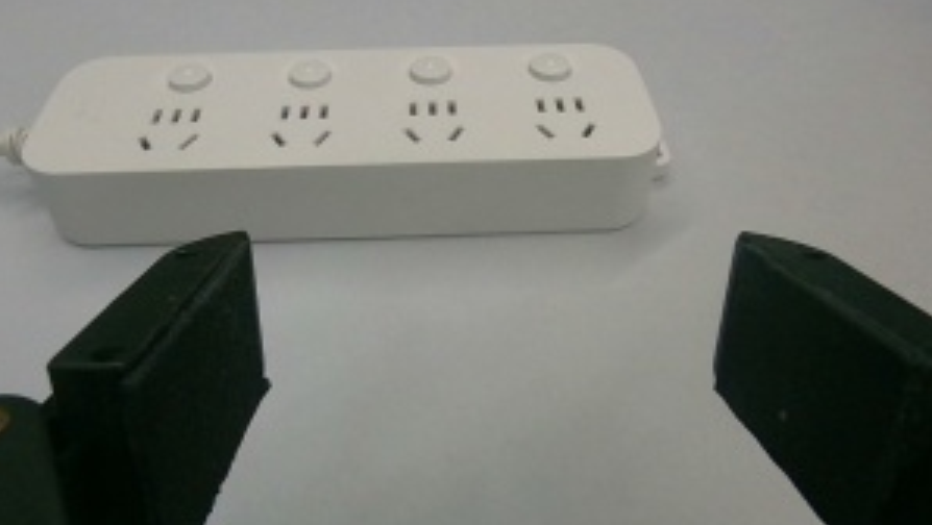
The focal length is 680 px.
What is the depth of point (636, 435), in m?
0.181
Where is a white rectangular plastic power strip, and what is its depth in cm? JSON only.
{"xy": [423, 142], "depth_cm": 21.5}
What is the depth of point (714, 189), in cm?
24.6
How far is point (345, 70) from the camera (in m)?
0.241
